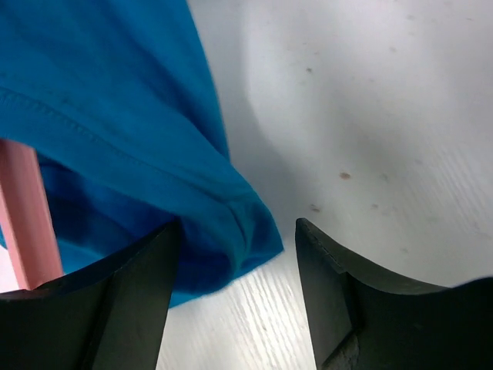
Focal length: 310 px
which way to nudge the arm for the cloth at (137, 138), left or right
left
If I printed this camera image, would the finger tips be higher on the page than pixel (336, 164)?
no
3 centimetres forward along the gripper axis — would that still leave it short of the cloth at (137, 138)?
no
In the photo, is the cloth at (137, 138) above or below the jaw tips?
above
